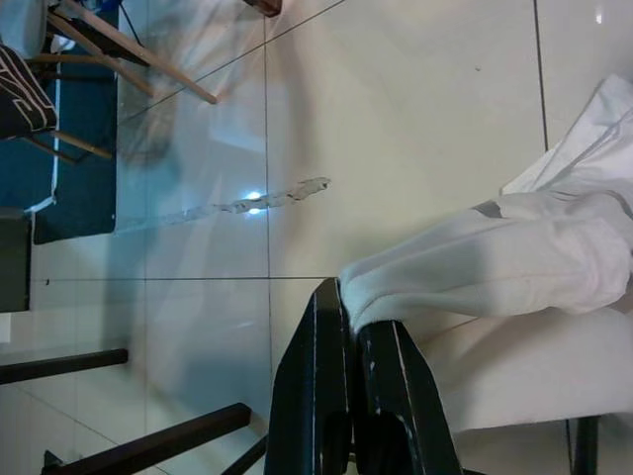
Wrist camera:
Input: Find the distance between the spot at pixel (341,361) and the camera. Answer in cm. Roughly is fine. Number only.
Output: 7
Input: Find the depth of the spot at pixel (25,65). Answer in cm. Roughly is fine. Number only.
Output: 59
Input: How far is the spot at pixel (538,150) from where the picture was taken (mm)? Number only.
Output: 640
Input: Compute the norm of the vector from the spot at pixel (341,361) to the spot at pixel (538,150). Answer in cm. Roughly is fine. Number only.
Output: 68
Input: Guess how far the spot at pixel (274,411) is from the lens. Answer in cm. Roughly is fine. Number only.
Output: 7
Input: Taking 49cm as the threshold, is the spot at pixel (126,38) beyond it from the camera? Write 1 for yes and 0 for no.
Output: 1
